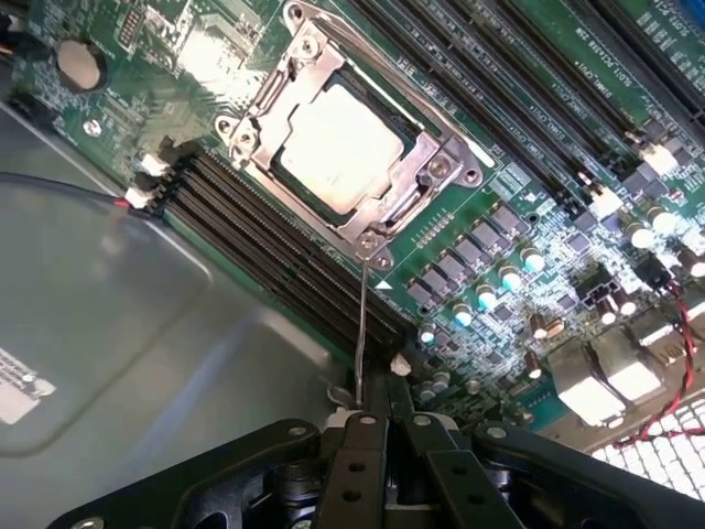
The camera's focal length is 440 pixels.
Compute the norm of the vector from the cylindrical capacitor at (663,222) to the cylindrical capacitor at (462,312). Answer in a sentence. Measured point to point, the cylindrical capacitor at (663,222) and the cylindrical capacitor at (462,312) are 8.8 cm apart.
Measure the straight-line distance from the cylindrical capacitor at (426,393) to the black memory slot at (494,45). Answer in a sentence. The vector from the cylindrical capacitor at (426,393) to the black memory slot at (494,45) has a length of 16.7 cm.
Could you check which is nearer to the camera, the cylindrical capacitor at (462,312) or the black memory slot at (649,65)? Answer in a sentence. Out of the cylindrical capacitor at (462,312) and the black memory slot at (649,65), closest to the camera is the black memory slot.
